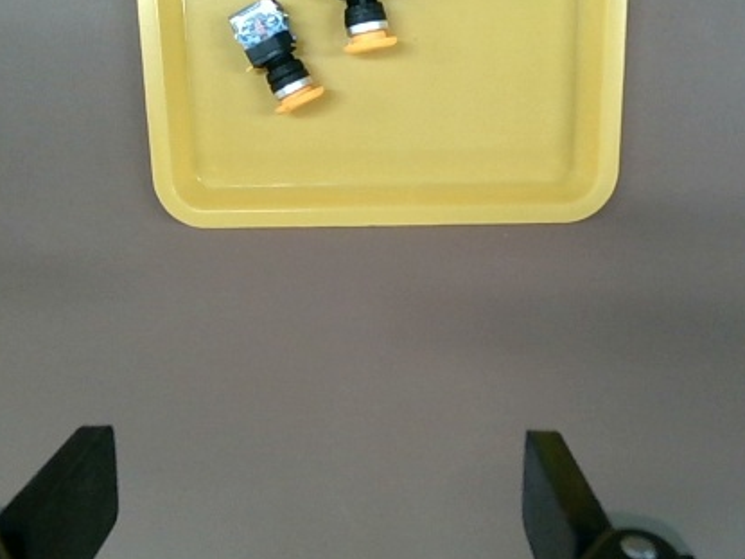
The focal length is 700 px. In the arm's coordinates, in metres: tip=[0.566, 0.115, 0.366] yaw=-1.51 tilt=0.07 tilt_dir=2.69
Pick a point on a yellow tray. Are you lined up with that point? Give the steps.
Yellow tray: pixel (386, 202)
Going straight down, the gripper lands at: (370, 184)
Offset right in the picture ~ 0.012 m
Offset up in the picture ~ -0.012 m
Picture right, in the arm's axes = (cos(yaw), sin(yaw)) = (cos(-1.51), sin(-1.51)) = (0.061, -0.998)
Picture up, in the arm's axes = (-sin(yaw), cos(yaw)) = (0.998, 0.061)
Move = offset right * picture right + offset up * picture up = 0.012 * (0.061, -0.998) + (-0.012) * (0.998, 0.061) = (-0.011, -0.013) m
New position = tip + move = (0.566, 0.115) + (-0.011, -0.013) = (0.555, 0.102) m
Distance to move = sqrt((-0.011)**2 + (-0.013)**2) = 0.017 m
Lined up (within 0.02 m)? 0.017 < 0.02, so yes
